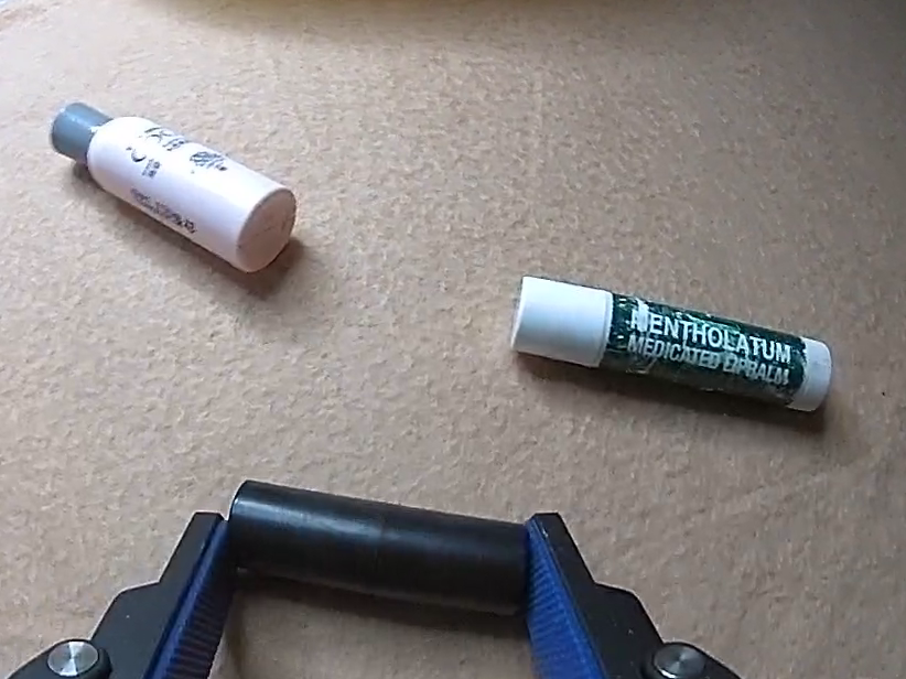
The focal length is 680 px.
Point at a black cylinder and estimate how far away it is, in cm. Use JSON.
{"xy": [300, 535], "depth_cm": 11.5}
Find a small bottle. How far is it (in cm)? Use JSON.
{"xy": [226, 206], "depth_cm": 13.7}
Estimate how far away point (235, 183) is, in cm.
13.8
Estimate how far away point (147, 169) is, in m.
0.144
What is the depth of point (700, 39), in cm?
18.3
